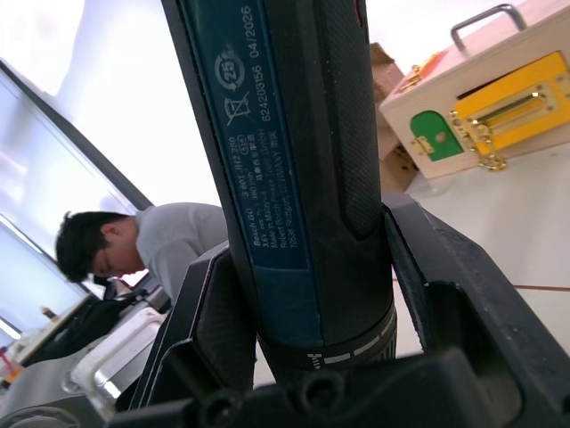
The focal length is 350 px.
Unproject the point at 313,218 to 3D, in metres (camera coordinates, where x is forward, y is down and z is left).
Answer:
(0.063, 0.001, -0.005)

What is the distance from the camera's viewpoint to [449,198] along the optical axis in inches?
15.56

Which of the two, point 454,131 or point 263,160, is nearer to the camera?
point 263,160

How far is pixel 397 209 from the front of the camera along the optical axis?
75mm

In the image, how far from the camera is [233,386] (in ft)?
0.215

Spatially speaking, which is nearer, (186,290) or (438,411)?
(438,411)

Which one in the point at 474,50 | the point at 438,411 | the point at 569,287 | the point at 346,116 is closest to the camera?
the point at 438,411

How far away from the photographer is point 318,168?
60mm

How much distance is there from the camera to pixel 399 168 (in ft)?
1.602

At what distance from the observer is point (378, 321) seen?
0.256 feet

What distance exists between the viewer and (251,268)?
71 millimetres

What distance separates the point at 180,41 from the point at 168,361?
2.14 inches

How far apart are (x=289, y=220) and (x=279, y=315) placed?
0.074 ft

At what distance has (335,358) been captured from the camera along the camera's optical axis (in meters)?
0.077

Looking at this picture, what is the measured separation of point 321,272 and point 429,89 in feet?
1.269

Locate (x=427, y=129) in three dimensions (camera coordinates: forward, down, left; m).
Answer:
(0.419, -0.098, -0.171)

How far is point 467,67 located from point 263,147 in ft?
1.224

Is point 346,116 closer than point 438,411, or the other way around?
point 438,411

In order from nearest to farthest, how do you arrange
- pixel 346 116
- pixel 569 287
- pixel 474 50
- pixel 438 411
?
pixel 438 411, pixel 346 116, pixel 569 287, pixel 474 50

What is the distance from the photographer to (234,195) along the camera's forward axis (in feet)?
0.208

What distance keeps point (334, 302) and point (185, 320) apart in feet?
0.096

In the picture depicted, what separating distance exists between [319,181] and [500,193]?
1.201 feet

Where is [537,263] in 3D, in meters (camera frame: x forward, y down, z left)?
(0.263, 0.041, -0.193)
